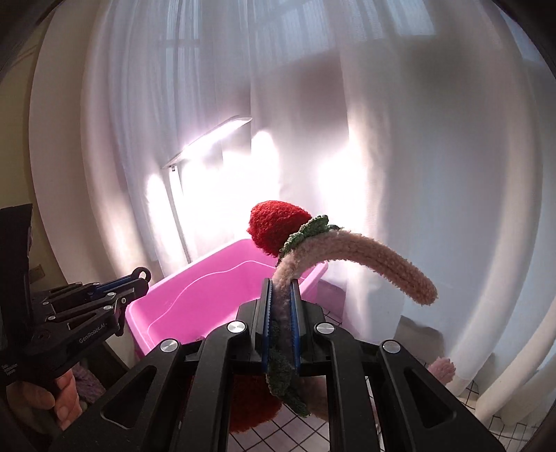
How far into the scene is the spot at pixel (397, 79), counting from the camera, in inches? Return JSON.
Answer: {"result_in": 7.1}
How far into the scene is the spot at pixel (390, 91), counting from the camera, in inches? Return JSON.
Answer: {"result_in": 7.2}
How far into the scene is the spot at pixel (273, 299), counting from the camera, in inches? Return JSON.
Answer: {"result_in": 4.5}
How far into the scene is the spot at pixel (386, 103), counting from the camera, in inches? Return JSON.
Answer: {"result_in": 7.4}
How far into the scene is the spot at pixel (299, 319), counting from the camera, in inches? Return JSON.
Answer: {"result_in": 3.4}
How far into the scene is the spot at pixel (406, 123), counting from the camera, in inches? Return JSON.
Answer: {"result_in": 7.5}
